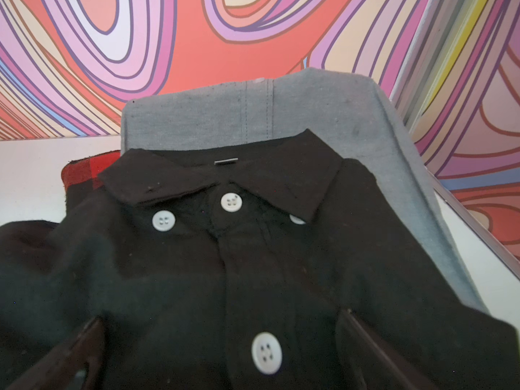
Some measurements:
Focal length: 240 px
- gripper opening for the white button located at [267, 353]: 11 mm
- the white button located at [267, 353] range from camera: 88 mm
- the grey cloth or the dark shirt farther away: the grey cloth
